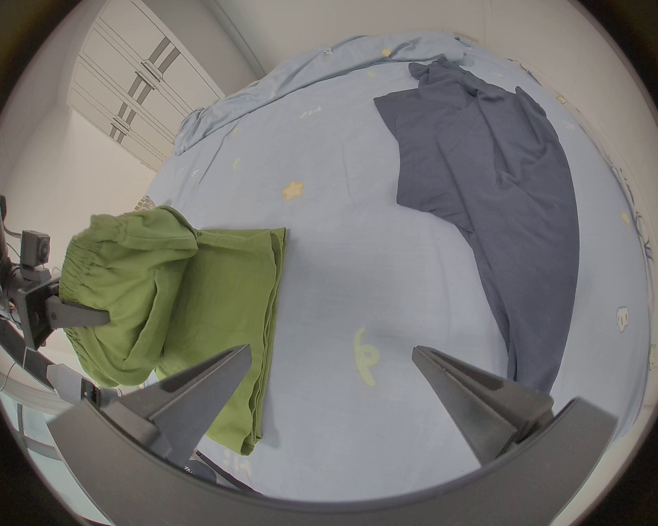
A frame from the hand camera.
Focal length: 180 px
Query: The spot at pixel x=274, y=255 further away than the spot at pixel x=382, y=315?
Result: yes
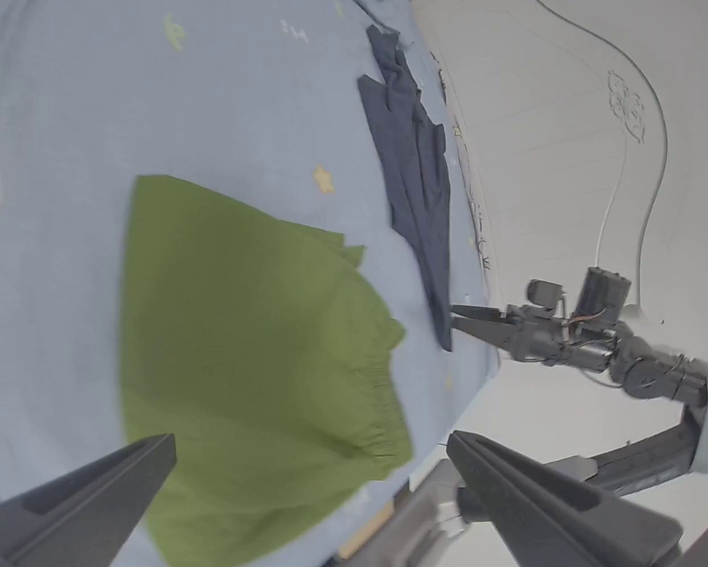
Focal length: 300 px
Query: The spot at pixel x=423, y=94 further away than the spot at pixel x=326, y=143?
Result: yes
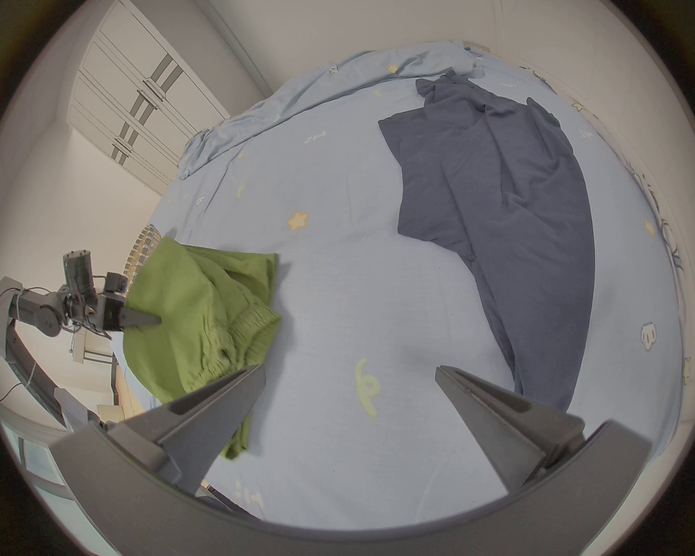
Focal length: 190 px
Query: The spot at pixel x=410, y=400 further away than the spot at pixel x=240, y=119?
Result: no
